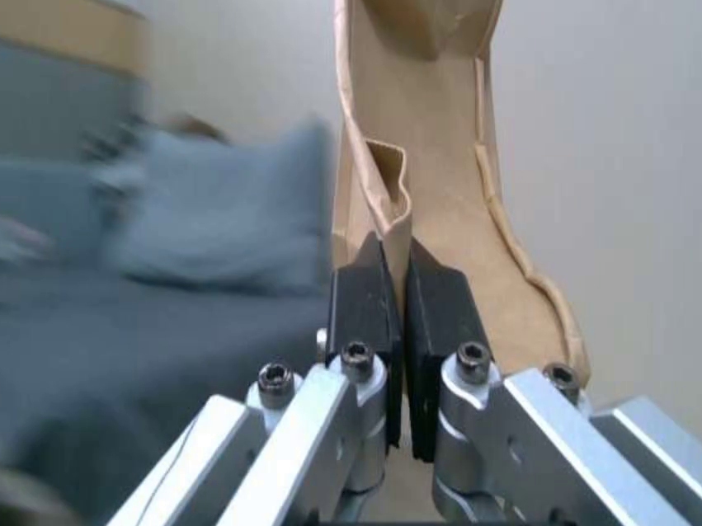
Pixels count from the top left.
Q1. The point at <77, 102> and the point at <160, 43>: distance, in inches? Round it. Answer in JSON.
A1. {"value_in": 16}

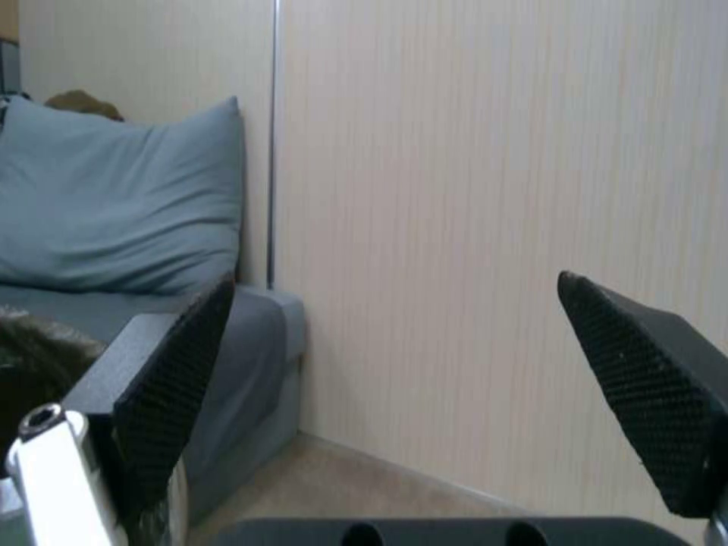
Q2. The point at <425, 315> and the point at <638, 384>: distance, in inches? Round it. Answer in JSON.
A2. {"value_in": 29}

